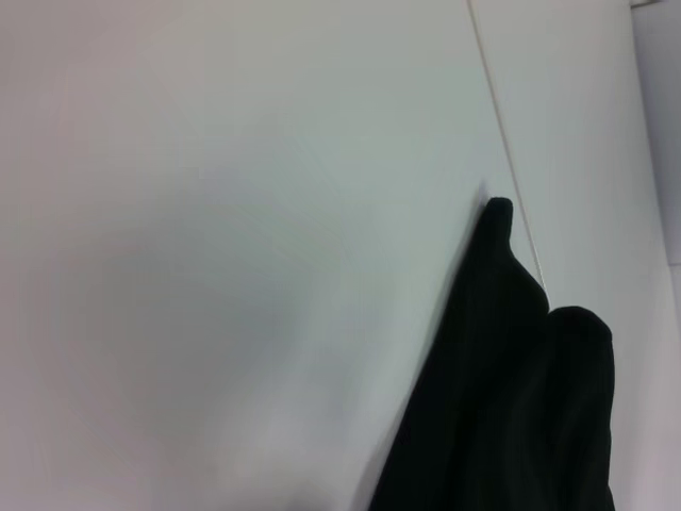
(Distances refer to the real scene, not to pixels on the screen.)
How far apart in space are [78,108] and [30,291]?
0.037 meters

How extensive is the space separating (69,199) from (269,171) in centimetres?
6.3

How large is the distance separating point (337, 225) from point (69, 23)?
99mm

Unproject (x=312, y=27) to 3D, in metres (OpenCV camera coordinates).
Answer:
(-0.006, -0.071, 0.198)

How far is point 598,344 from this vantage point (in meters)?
0.311

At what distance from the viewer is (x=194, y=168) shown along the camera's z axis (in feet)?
0.495

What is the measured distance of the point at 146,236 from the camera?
137 millimetres

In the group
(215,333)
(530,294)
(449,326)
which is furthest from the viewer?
(530,294)

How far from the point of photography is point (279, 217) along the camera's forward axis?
177mm

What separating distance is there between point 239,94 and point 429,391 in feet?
0.450

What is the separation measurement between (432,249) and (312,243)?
0.287 feet

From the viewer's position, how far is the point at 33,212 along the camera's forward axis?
11.6 centimetres

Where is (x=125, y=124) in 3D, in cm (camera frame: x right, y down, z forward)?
(-4.3, -2.8, 13.4)

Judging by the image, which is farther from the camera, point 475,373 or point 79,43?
point 475,373

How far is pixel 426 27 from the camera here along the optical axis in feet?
0.898

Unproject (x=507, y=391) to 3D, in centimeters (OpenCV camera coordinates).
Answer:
(7.6, 5.7, 28.3)

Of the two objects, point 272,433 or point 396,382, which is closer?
point 272,433

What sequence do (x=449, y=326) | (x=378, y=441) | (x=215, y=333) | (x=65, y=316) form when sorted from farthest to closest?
(x=449, y=326) > (x=378, y=441) > (x=215, y=333) > (x=65, y=316)

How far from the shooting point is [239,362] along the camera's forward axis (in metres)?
0.160

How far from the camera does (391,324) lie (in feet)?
0.752

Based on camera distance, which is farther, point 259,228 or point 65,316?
point 259,228

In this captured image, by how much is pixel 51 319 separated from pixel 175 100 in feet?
0.188

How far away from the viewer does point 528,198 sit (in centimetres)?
38.3
